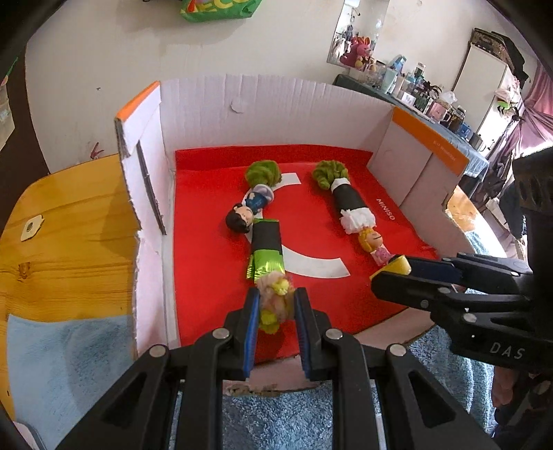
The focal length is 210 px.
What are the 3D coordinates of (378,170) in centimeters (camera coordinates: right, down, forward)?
(14.2, -9.8, 26.1)

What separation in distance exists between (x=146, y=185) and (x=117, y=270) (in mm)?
78

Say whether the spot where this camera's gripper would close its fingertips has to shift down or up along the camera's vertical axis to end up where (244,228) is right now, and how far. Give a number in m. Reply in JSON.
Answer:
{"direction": "up", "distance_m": 0.043}

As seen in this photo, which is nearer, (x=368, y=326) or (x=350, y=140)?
(x=368, y=326)

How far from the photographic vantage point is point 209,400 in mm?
46

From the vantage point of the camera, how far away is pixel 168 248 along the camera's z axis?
0.504 ft

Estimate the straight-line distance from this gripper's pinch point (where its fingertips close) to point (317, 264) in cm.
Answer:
5.1

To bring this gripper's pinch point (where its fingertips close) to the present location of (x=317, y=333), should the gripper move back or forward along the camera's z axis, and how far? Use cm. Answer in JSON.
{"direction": "back", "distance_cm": 5.1}

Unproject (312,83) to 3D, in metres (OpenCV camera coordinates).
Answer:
(0.037, -0.163, 0.175)

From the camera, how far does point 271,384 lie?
0.259 ft

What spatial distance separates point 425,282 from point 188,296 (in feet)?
0.49

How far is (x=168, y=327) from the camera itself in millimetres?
116

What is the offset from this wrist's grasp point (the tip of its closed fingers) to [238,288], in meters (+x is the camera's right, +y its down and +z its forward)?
(-0.027, -0.001, 0.014)

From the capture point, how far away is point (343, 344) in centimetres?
7.0

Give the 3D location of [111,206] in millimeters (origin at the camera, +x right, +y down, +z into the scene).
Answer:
(-179, -37, 176)

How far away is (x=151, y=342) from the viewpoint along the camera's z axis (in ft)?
0.28

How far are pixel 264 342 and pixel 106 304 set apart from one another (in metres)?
0.13

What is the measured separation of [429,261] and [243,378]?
139 millimetres

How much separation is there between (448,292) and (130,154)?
173 millimetres

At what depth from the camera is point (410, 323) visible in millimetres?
115

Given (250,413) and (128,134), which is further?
(250,413)

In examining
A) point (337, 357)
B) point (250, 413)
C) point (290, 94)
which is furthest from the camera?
point (290, 94)

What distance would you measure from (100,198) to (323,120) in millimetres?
275

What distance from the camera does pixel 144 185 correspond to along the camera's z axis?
0.392 ft

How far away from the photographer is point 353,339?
0.238 ft

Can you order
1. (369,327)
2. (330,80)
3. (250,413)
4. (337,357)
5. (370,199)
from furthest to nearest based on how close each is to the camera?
(330,80)
(370,199)
(369,327)
(250,413)
(337,357)

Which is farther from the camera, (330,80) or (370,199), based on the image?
(330,80)
